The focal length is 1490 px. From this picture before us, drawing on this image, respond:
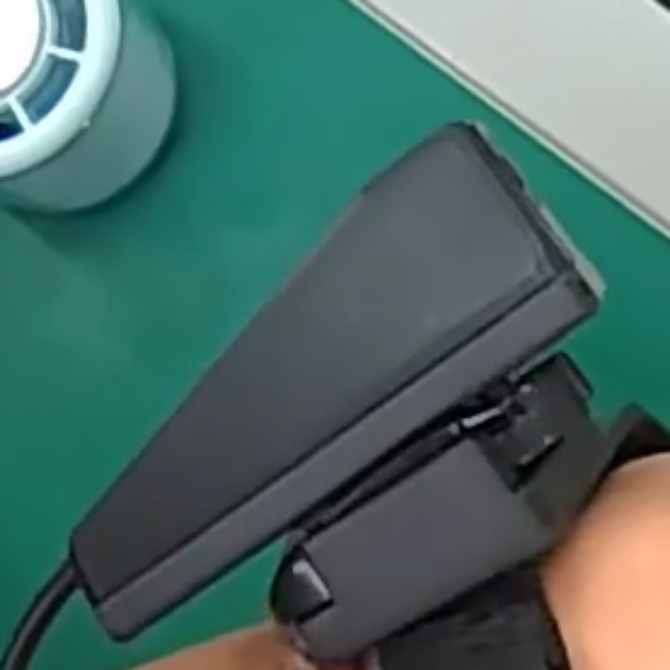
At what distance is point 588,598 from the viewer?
0.171 metres

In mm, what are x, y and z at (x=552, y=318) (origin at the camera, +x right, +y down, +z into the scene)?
(24, -2, 166)

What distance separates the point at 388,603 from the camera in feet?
0.560

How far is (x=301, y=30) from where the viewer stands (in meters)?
0.354

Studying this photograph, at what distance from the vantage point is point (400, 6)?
1.150 ft

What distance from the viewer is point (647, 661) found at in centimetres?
16.4

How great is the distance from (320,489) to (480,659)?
2.5 cm

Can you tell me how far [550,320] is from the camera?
6.53 inches

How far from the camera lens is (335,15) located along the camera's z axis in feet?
1.158

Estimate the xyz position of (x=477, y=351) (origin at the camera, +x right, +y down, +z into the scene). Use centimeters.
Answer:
(1.6, 0.2, 16.8)

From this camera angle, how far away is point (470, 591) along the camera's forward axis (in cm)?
16.8

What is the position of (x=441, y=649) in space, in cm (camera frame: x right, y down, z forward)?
(1.2, 3.5, 17.1)

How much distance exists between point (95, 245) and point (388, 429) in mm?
198

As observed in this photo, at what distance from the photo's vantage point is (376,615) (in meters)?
0.171
